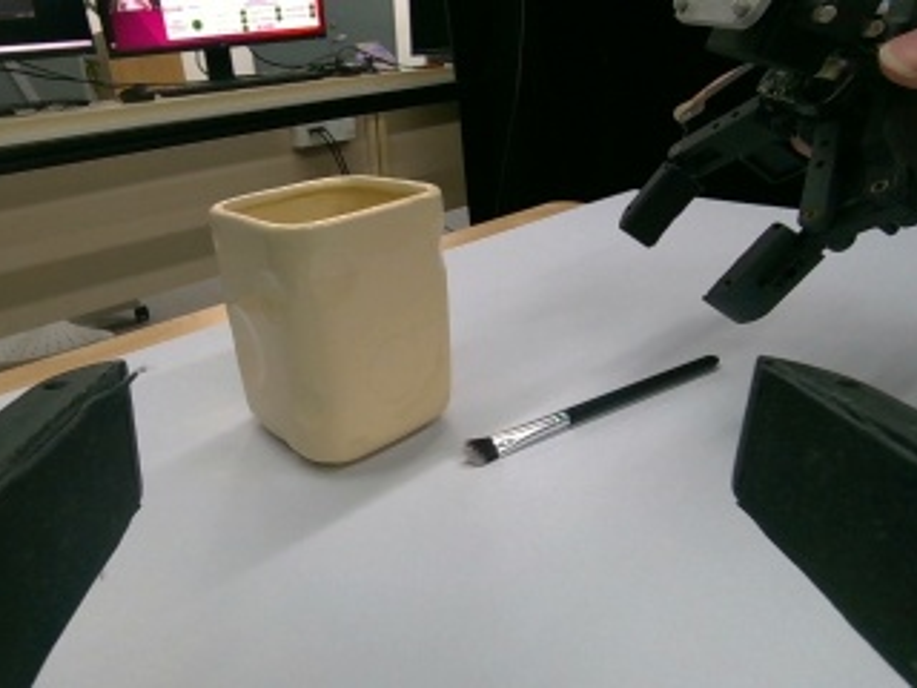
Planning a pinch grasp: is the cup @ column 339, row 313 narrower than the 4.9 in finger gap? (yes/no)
Yes.

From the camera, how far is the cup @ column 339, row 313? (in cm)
Somewhere near 23.9 cm.

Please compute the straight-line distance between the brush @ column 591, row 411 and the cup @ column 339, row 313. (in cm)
I'd say 13.2 cm.

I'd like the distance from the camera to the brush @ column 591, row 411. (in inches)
It's roughly 11.3 in from the lens.

